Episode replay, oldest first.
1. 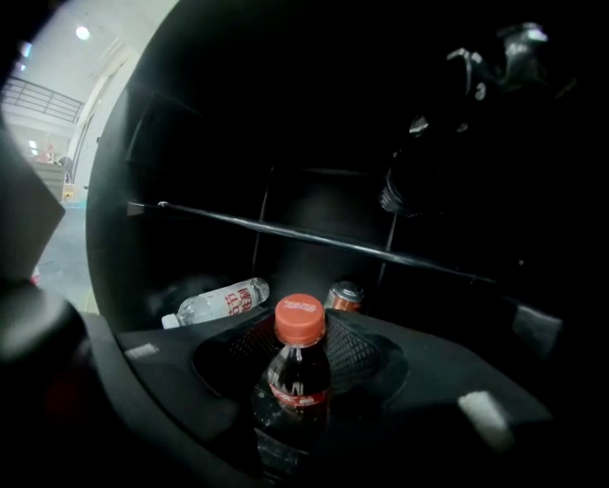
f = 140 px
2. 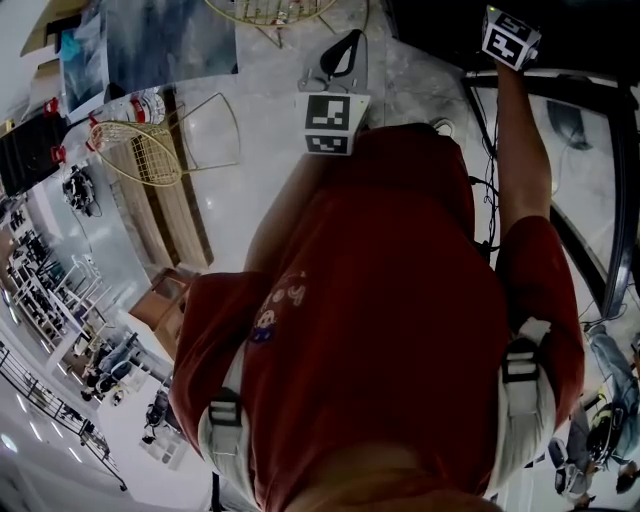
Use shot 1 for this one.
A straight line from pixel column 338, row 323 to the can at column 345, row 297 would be 6.3 inches long.
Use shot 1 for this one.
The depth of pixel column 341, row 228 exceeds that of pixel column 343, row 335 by 7.6 inches.
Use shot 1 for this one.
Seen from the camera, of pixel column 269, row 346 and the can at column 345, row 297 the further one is the can at column 345, row 297.
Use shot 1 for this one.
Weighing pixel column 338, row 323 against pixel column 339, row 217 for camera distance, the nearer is pixel column 338, row 323.
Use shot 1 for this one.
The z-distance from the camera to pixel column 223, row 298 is 9.0 inches.
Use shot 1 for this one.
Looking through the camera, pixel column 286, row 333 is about 3.1 inches away.
